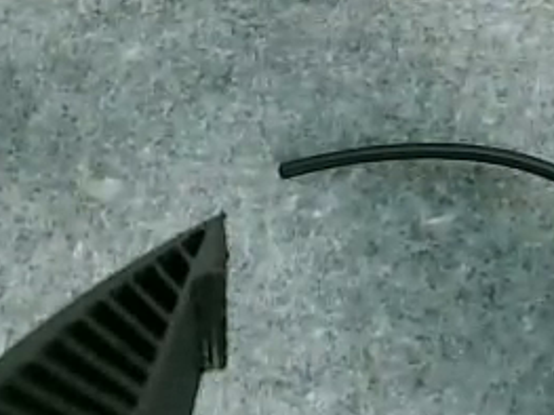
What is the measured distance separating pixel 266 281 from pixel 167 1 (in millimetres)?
70

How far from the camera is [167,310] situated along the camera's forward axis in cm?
11.6

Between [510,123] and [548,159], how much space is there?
0.45 inches

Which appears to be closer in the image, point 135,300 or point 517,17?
point 135,300

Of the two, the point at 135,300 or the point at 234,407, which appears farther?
the point at 234,407

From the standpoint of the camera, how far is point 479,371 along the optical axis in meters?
0.211

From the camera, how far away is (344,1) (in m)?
0.219

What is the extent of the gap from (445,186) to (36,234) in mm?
94

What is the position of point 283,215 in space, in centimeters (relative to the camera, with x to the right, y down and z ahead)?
(0.1, 0.2, 21.6)

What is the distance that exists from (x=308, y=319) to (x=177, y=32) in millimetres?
73

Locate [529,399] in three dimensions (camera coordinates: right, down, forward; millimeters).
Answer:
(54, 41, 210)

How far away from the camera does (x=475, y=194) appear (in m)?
0.212

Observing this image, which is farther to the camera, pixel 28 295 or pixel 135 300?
pixel 28 295

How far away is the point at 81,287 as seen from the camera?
0.722 feet

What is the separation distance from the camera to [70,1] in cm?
22.5

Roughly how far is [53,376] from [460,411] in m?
0.132

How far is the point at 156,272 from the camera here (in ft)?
0.387

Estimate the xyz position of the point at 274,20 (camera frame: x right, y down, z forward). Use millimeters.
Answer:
(0, -44, 220)

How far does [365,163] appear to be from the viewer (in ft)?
0.706

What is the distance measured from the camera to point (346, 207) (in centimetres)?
21.5
